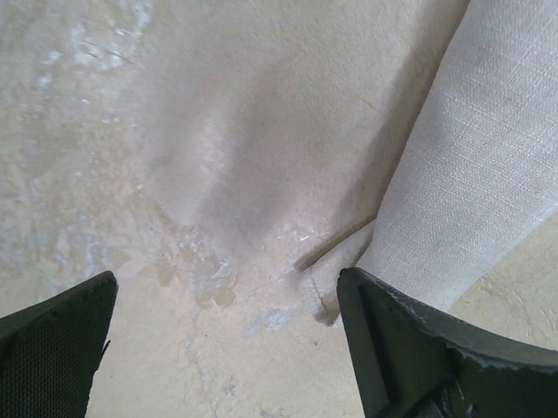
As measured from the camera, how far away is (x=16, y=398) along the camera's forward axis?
79mm

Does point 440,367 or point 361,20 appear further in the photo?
point 361,20

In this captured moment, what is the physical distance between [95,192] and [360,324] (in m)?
0.146

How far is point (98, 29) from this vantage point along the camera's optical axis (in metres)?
0.157

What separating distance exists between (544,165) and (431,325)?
0.100 meters

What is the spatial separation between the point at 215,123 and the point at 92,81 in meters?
0.059

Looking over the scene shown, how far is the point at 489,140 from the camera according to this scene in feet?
0.489

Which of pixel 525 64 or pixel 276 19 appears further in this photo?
pixel 276 19

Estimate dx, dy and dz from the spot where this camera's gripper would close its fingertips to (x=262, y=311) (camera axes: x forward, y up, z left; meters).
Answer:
(0.078, -0.035, -0.008)

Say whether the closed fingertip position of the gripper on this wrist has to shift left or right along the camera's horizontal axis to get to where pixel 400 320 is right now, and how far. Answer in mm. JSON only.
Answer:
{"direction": "right", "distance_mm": 51}

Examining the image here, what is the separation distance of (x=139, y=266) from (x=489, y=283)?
0.199m

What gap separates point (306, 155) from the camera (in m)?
0.184

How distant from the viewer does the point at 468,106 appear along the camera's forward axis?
146 millimetres

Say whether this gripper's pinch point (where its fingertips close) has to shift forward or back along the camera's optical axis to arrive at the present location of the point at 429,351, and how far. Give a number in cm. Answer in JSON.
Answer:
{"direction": "back", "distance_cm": 6.0}

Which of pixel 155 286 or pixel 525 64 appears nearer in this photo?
pixel 525 64

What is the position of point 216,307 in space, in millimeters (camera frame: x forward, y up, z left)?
(224, -60, 38)

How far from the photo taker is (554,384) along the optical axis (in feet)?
0.172

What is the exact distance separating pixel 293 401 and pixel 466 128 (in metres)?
0.210

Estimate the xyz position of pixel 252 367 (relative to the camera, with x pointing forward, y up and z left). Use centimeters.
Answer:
(24.6, -10.6, 1.8)

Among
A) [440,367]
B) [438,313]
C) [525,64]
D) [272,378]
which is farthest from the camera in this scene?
[272,378]

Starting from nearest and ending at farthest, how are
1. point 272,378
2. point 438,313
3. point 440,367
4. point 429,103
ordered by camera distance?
point 440,367
point 438,313
point 429,103
point 272,378

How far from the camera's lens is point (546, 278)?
8.56 inches

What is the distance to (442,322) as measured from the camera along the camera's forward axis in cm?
9.8

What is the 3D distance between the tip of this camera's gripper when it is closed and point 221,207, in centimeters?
5.7

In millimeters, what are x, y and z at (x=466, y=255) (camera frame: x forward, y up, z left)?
(173, -21, -84)

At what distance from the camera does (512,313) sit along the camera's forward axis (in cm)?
22.8

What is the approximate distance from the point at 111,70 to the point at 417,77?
0.137 m
